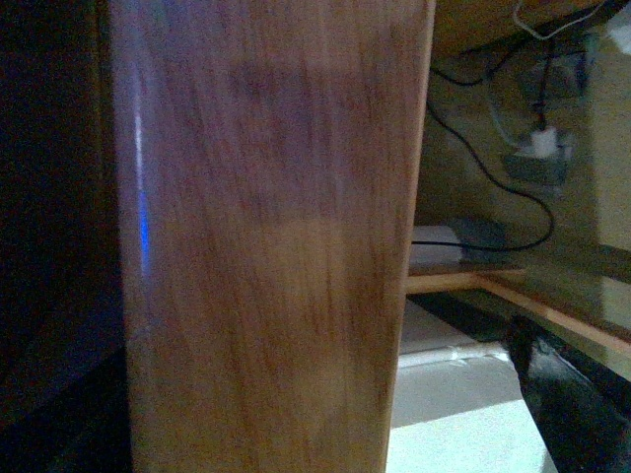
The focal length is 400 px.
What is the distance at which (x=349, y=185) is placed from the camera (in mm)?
67

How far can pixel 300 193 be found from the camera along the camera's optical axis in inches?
2.56

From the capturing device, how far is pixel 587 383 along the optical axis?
7.4 cm

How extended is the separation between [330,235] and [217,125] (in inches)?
1.00

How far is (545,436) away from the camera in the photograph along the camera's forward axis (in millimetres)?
86

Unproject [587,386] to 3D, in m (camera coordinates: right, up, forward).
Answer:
(0.052, -0.028, 0.075)

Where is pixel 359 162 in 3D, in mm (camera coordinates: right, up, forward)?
(8, 14, 67)

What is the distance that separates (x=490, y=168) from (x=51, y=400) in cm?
87.3

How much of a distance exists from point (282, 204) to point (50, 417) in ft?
0.171

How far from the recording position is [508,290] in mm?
653

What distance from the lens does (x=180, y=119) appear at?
5.9cm

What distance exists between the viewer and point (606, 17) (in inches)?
23.92

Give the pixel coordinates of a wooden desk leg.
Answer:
[265,236]

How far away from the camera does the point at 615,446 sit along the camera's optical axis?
0.227 ft
